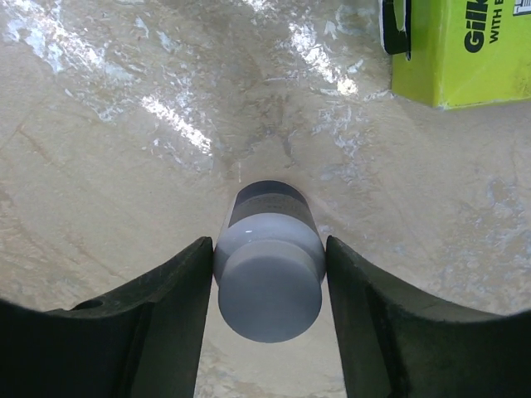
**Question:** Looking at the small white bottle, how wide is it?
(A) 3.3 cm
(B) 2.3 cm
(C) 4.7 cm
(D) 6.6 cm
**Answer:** C

